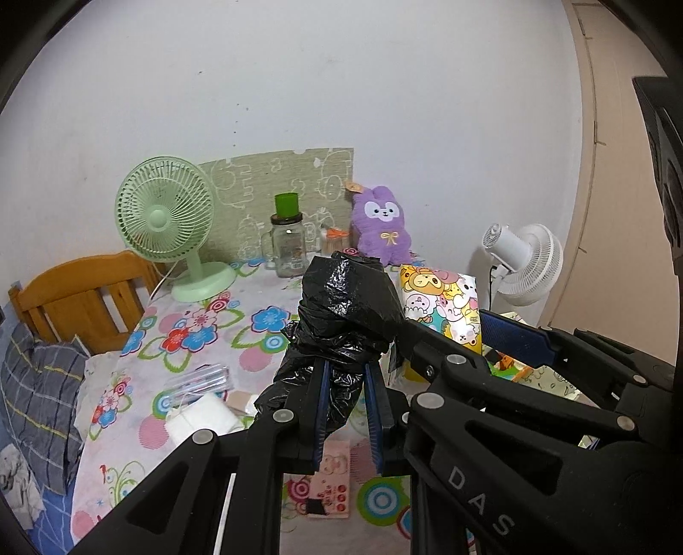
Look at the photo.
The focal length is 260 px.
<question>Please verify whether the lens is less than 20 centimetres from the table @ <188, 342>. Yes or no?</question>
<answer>No.</answer>
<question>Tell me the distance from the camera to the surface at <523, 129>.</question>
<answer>About 63.0 centimetres.</answer>
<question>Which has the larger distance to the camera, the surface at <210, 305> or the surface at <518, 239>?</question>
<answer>The surface at <518, 239>.</answer>
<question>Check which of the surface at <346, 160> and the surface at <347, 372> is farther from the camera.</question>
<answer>The surface at <346, 160>.</answer>
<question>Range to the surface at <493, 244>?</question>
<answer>About 68.0 centimetres.</answer>
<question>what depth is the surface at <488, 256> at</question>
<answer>About 88.6 centimetres.</answer>
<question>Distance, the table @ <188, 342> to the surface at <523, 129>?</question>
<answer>About 116.8 centimetres.</answer>
